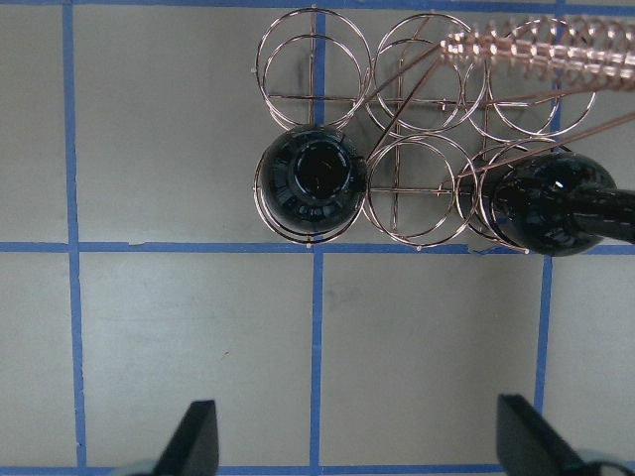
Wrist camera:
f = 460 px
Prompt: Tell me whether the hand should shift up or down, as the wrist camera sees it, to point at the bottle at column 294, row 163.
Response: Up

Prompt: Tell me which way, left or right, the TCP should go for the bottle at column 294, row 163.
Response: Left

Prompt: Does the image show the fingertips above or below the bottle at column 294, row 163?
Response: Below

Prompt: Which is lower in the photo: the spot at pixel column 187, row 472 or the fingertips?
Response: The spot at pixel column 187, row 472

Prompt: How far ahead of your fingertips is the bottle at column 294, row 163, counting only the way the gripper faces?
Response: 0.134 m

